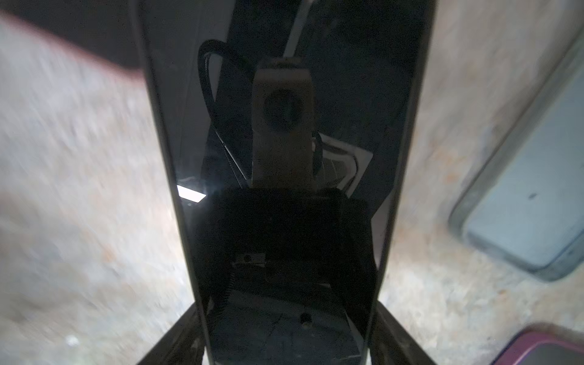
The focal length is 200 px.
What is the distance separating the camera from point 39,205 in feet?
0.37

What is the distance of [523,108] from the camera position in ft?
0.32

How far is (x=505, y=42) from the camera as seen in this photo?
0.297ft

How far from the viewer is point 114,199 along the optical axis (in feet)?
0.37

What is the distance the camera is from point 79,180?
0.357 ft

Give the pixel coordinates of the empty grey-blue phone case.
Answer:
(531, 221)

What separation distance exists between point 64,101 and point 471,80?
19.2 cm

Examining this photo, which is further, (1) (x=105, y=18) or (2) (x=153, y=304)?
(2) (x=153, y=304)

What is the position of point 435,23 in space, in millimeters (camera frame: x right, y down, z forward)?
(66, -70, 88)

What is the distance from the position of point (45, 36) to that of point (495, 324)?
27.9 cm

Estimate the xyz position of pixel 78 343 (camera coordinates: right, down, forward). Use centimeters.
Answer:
(-14.1, 9.5, 14.1)

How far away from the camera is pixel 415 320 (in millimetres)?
134

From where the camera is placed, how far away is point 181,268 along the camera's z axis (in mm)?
124

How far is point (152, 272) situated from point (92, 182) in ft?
0.19

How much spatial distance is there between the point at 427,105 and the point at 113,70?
147 mm

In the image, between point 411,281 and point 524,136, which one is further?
point 411,281

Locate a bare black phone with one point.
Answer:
[284, 142]

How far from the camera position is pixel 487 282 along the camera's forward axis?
0.13 m
